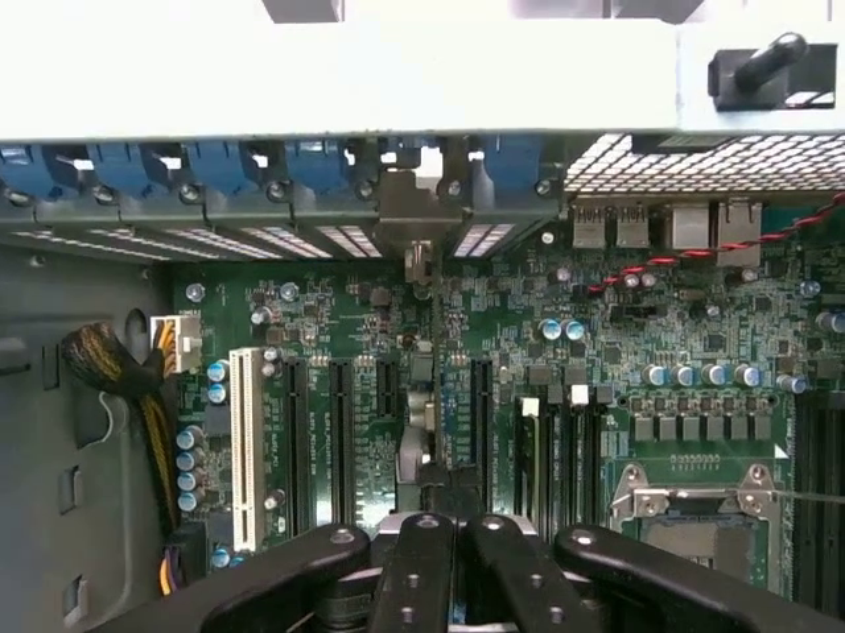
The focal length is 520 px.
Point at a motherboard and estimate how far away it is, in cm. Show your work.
Location: (623, 402)
Edges: (180, 387), (798, 415)
Apparent size = √((798 − 180)² + (415 − 387)²) = 619 px
Physical size ≈ 27.6 cm
Distance = focal length × physical size / apparent size = 520 × 27.6 / 619 = 23.2 cm
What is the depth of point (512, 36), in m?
0.077
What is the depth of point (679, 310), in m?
0.228
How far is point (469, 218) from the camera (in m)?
0.125
